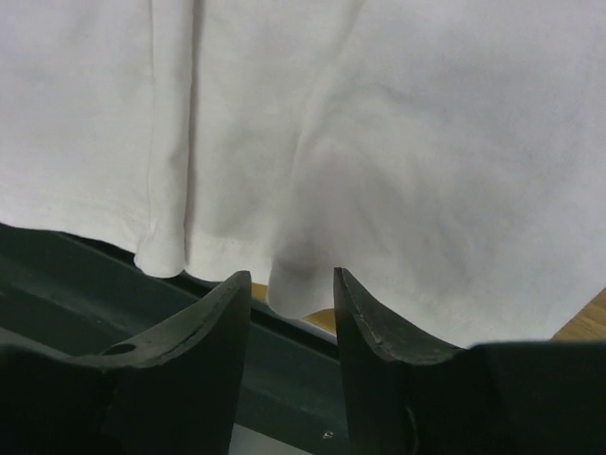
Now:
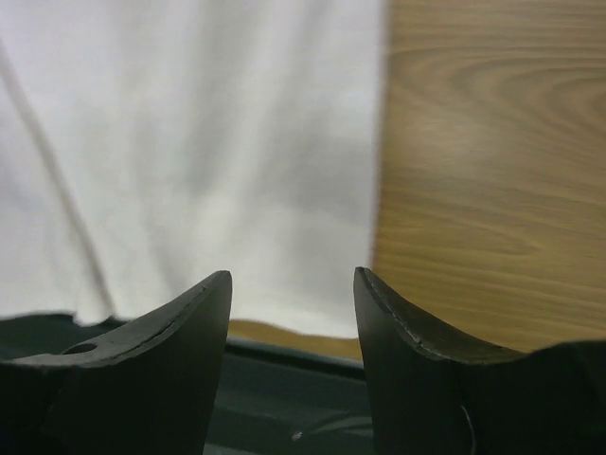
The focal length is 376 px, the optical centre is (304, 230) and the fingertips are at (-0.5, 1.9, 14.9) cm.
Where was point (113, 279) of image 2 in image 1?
[202, 225]
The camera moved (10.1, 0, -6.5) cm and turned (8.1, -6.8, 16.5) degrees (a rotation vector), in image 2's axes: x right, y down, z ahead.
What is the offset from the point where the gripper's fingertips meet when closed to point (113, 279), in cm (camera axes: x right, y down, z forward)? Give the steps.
Match in image 1: (202, 225)
Lens distortion: small
With the camera's turn undone = (202, 225) rotated by (-8.1, 6.8, -16.5) degrees = (257, 300)
Shift in x = 257 - 113 = 144 px
Pixels from centre = 257 - 304 = -47 px
Depth = (focal length * move right - pixels from centre * move ahead) / shift = (376 * 10.1 - (-47) * (-6.5)) / 144 = (3797.6 - 305.5) / 144 = 3492.1 / 144 = 24.3 cm
Right of the camera ~ -12.6 cm
Down from the camera ~ 3.2 cm
From the fingertips = (right, down, depth) - fingertips = (-12.6, 3.2, 24.3) - (-0.5, 1.9, 14.9) = (-12.1, 1.3, 9.4) cm
Is that point where the fingertips would close? no
